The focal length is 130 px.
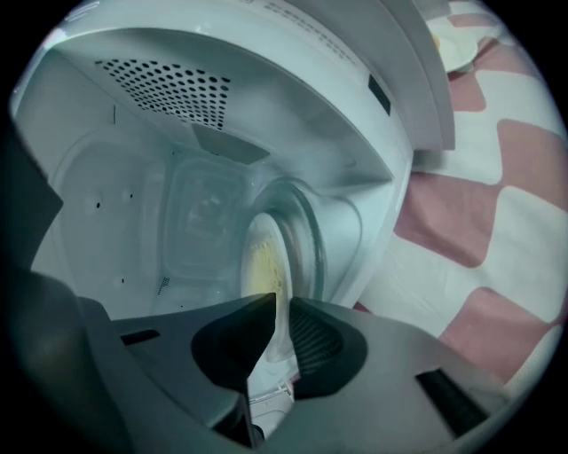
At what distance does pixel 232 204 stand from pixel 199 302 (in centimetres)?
22.0

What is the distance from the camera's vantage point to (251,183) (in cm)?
26.6

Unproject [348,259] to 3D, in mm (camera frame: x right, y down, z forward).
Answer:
(45, 23, 86)

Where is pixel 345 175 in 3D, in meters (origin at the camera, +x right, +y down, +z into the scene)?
(0.043, -0.036, 0.085)

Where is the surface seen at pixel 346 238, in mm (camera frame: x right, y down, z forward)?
(45, 8, 90)

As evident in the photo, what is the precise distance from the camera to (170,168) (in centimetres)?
17.5

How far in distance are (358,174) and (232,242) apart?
0.276 meters

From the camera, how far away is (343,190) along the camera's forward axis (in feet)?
0.310

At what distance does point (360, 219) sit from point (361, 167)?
0.112 ft

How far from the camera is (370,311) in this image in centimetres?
9.7

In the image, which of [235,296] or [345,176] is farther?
[235,296]

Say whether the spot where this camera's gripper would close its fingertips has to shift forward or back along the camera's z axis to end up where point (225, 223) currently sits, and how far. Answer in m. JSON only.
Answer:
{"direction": "forward", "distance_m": 0.163}

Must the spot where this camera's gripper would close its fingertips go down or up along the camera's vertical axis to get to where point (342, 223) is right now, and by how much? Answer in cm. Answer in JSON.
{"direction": "up", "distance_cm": 5.5}

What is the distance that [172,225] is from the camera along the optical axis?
217mm

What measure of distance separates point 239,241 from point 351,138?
0.289m

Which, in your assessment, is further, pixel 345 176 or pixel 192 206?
pixel 192 206

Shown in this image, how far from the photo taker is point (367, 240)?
77 millimetres

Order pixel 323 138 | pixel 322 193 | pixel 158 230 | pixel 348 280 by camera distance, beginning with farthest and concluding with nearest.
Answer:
pixel 158 230 > pixel 322 193 > pixel 348 280 > pixel 323 138

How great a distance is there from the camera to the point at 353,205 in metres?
0.088

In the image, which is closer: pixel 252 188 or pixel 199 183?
pixel 199 183

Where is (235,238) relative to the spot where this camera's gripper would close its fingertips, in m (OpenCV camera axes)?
(-0.099, -0.027, 0.182)

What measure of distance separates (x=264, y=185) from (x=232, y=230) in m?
0.123

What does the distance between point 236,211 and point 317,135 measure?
0.246 meters

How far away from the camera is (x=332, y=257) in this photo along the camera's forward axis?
3.86 inches

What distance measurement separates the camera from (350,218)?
3.52 inches

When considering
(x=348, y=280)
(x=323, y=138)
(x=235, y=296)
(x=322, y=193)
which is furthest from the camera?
(x=235, y=296)

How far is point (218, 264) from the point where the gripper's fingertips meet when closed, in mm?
233
